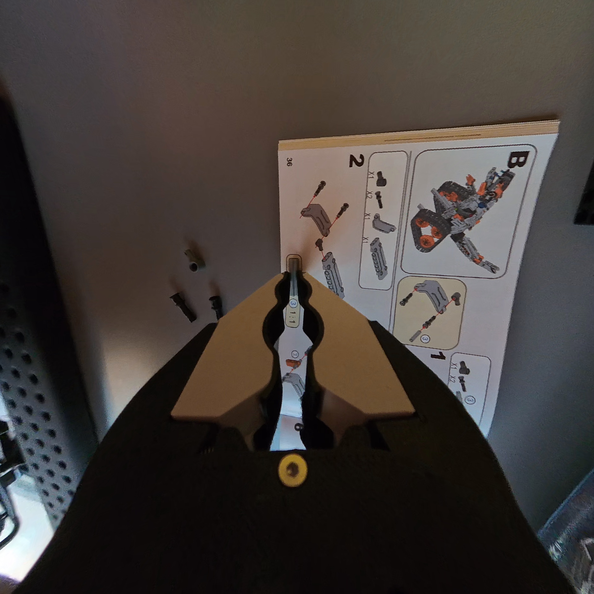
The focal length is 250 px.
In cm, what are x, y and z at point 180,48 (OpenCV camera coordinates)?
(-6.3, -13.5, 13.5)

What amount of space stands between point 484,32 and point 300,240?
0.382 ft

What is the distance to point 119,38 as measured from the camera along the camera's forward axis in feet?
0.466

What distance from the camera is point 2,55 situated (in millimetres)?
164

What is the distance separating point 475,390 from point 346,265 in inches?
3.81

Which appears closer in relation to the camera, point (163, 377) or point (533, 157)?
point (163, 377)

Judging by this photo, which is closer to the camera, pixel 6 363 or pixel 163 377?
pixel 163 377

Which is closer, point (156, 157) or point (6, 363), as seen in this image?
point (156, 157)

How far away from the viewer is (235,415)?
65 mm

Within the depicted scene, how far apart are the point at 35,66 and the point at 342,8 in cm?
19.6

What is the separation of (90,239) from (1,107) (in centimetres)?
9.6

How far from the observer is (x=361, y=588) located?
3.7 cm

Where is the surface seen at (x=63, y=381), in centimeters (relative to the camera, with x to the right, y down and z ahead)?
(-21.6, 7.8, 23.1)

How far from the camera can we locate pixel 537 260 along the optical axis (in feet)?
0.399

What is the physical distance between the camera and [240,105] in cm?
13.7

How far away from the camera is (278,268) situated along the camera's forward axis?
159mm

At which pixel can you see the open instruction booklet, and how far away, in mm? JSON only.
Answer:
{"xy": [418, 244], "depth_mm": 132}

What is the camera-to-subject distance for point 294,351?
0.528 feet

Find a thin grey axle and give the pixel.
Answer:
(293, 268)
